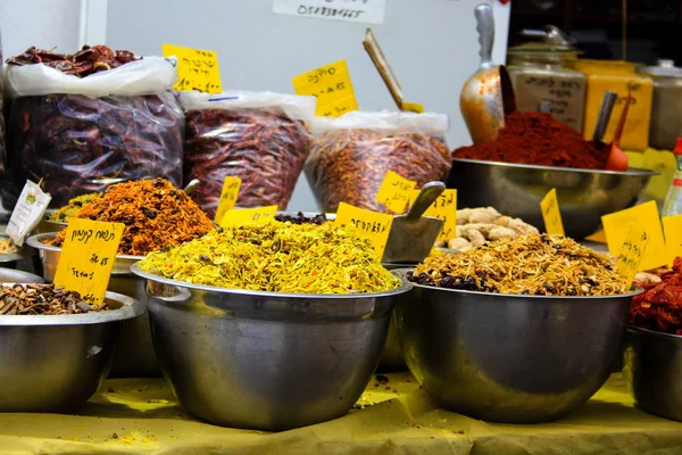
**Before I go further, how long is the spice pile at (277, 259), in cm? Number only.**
35

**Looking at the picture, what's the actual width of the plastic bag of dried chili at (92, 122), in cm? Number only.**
32

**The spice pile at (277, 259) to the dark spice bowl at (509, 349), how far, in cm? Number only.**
35

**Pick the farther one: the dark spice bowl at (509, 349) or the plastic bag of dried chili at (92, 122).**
plastic bag of dried chili

